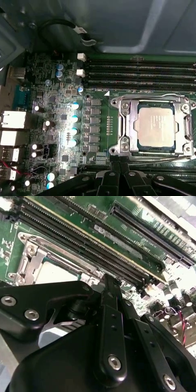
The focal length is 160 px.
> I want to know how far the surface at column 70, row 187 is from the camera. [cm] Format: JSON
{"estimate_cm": 9.5}
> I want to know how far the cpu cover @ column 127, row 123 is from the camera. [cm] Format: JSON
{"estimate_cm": 18.0}
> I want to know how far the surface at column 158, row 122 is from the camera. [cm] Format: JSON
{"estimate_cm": 17.5}
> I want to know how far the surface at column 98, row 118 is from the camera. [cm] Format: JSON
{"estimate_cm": 18.3}
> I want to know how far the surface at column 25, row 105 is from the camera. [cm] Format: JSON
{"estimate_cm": 19.4}
